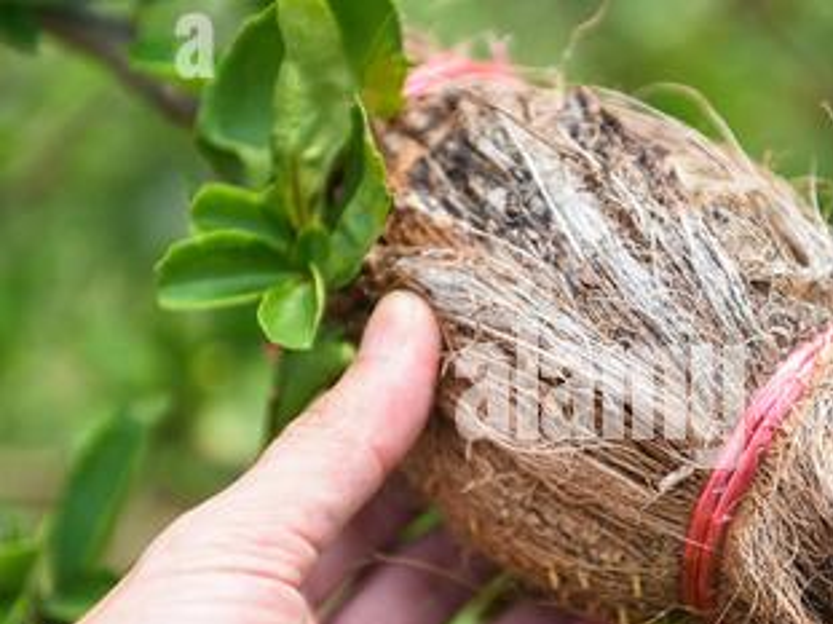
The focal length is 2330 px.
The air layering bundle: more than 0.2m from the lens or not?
Yes.
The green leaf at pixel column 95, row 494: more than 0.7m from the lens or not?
No.
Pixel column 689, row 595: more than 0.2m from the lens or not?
Yes.
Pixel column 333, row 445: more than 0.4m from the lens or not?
Yes.
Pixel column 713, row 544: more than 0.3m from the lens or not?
Yes.
